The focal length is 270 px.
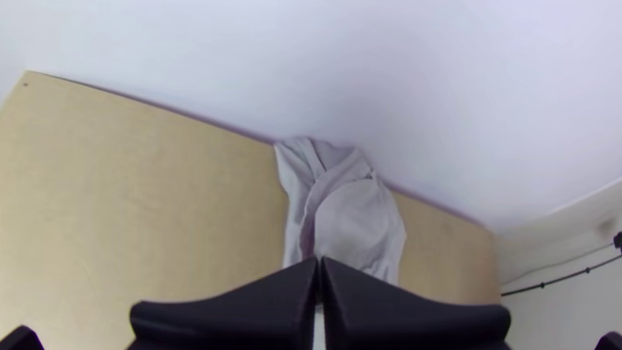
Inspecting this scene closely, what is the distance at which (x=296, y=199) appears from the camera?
0.38 meters

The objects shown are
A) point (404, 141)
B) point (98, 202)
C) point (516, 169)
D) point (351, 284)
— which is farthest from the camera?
point (516, 169)

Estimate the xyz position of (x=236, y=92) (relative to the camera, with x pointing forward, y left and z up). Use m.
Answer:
(0.340, 0.098, 0.110)

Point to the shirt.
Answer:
(357, 220)

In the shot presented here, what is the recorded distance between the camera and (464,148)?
43.2 centimetres

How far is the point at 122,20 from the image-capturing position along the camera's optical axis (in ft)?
0.72

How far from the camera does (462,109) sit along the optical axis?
13.71 inches

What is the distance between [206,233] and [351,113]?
0.25 meters

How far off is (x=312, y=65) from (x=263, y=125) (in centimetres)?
13.3

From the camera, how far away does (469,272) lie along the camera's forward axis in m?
0.57

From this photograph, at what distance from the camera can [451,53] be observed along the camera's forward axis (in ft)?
0.88

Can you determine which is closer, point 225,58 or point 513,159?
point 225,58

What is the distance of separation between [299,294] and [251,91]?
31.9 cm

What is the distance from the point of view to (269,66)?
0.30 m

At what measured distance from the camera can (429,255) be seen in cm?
50.5

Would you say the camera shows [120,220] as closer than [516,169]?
Yes

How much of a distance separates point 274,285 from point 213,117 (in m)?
0.36

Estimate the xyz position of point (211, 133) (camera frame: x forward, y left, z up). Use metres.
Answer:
(0.366, 0.140, 0.060)
